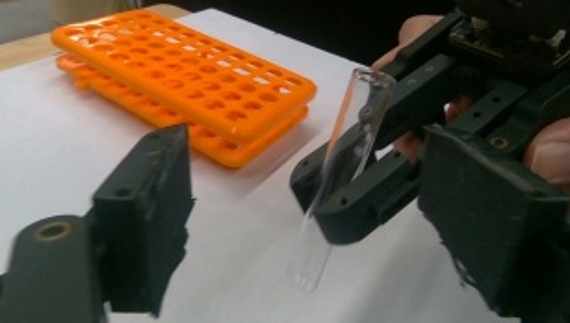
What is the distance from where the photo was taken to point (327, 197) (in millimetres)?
150

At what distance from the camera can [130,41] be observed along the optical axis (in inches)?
15.26

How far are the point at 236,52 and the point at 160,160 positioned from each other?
344 mm

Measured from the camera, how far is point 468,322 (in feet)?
0.86

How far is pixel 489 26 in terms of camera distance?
0.17 m

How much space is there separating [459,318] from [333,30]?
40.47 inches

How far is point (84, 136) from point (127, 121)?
41 mm

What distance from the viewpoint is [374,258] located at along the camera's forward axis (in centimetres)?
29.0

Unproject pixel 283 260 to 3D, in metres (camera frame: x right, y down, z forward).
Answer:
(-0.002, 0.067, 0.275)

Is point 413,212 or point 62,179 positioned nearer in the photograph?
point 62,179

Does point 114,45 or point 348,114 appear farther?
point 114,45

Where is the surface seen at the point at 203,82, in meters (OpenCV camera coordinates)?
(-0.072, -0.069, 0.348)

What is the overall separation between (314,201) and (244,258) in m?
0.13

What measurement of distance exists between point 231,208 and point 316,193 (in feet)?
0.53

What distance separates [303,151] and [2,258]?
0.800ft

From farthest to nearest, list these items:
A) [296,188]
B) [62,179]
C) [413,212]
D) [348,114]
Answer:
[413,212] > [62,179] > [296,188] > [348,114]

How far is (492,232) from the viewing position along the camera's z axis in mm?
78

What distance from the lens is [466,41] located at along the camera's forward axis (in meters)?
0.17

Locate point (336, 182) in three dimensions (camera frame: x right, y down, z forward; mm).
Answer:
(19, 8, 150)

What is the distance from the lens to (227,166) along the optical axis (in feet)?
1.06

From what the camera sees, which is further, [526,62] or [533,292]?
[526,62]

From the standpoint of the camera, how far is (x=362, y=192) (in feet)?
0.47

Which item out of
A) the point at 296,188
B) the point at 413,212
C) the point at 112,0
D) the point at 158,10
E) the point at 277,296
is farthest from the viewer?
the point at 112,0
